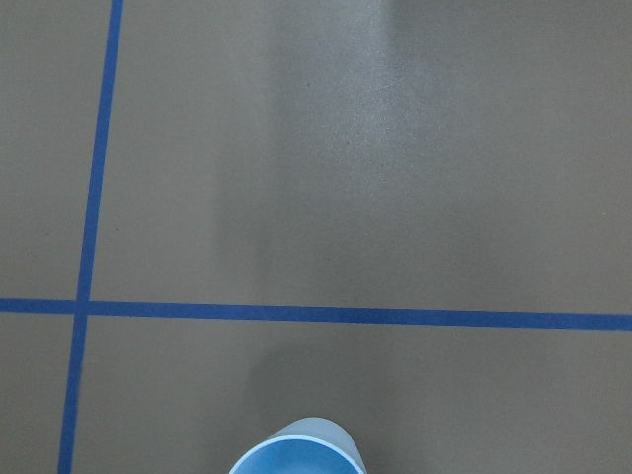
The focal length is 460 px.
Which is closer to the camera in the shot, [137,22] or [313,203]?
[313,203]

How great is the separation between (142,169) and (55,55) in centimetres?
12.3

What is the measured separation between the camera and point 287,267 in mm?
316

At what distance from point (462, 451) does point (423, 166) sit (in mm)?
189

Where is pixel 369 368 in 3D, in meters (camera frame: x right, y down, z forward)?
(0.035, 0.088, 0.301)

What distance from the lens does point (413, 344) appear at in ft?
0.99

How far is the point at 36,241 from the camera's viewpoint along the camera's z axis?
0.34 m

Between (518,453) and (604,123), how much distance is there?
226 millimetres

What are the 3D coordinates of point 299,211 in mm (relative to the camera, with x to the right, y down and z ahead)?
(-12, -17, 321)

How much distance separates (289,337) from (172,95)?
20.0cm

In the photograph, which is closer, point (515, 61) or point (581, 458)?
point (581, 458)

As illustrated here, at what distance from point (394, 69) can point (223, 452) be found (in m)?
0.29

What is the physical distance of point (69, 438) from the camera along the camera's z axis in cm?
31.2

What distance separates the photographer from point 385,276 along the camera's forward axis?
309 mm

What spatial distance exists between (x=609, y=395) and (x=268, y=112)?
0.969ft

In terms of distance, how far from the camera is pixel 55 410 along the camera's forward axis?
0.32 metres

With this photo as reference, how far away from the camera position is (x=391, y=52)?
33.2 cm

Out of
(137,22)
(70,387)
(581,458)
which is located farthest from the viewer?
(137,22)

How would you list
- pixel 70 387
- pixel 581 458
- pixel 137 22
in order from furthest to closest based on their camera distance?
pixel 137 22
pixel 70 387
pixel 581 458

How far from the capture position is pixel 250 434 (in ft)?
0.99

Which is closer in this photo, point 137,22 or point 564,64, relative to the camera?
point 564,64

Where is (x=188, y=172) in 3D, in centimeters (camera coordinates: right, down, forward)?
(-9.4, -4.6, 33.3)

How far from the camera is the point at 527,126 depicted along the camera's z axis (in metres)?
0.32
